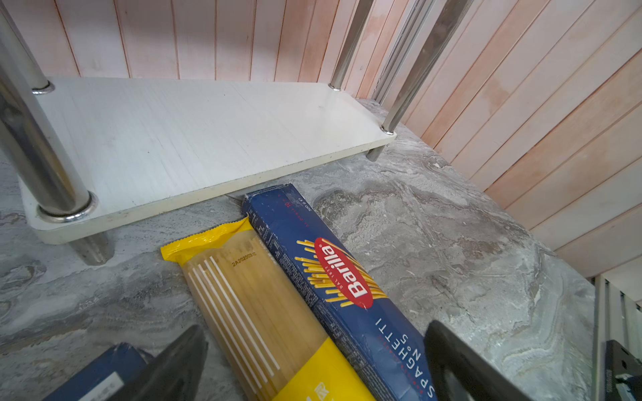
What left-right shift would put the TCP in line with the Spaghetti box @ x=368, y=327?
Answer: My estimate is 5.2 centimeters right.
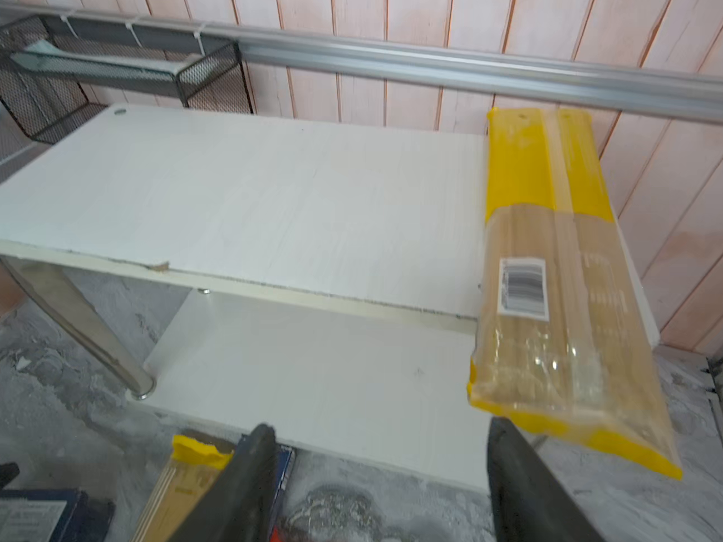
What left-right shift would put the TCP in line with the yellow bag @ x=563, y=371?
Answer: My estimate is 8.7 centimeters right.
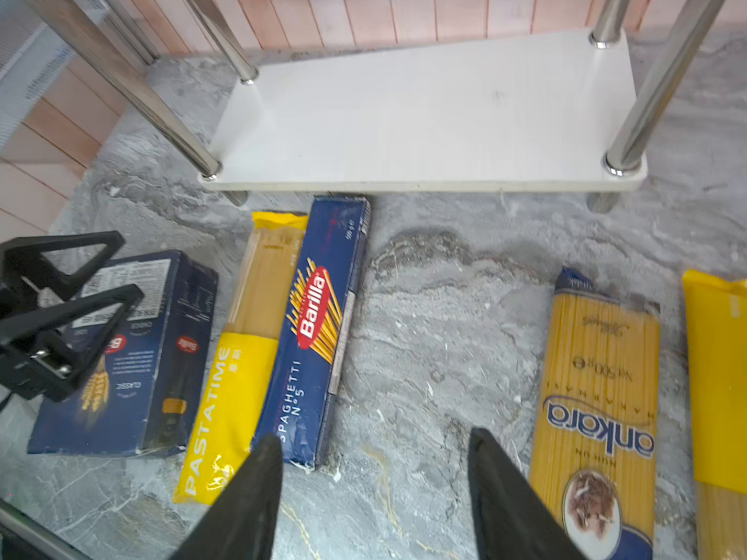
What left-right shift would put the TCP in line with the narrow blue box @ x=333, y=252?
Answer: My estimate is 3.6 centimeters left.
